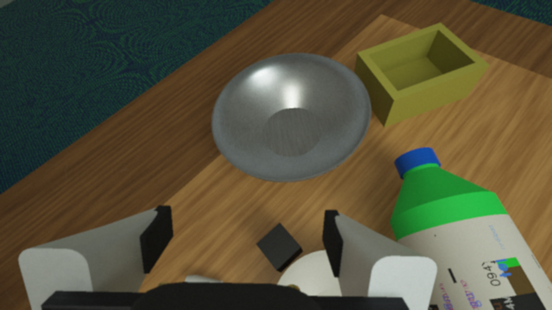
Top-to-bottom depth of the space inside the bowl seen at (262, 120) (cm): 3.9
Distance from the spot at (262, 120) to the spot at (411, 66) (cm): 17.7
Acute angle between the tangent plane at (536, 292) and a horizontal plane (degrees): 17
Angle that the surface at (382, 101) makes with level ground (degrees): 90
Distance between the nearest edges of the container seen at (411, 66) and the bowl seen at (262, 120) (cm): 1.4
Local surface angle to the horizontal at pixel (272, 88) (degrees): 36
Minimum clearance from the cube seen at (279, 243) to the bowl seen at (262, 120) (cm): 3.2
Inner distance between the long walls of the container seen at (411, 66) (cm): 5.4
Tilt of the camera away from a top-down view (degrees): 30
